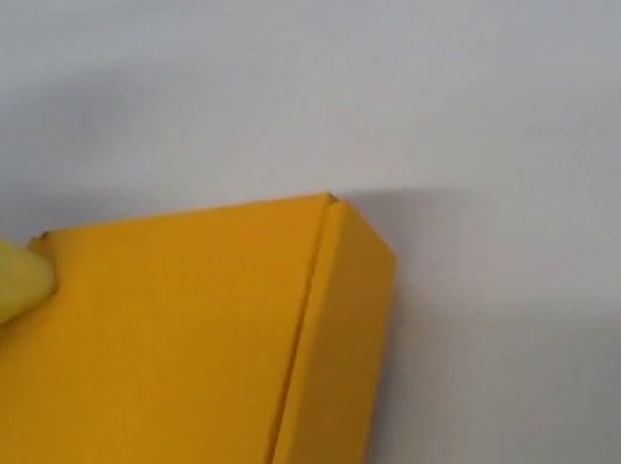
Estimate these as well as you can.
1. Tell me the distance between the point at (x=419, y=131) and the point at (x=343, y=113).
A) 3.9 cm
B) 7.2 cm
A
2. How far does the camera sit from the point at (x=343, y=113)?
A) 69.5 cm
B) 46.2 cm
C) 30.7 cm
C
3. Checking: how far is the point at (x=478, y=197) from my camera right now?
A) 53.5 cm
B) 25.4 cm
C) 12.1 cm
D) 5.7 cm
B
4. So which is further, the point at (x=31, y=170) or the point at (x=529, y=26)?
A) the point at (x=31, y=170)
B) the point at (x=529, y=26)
A
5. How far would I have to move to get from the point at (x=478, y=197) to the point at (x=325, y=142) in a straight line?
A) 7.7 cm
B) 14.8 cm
A
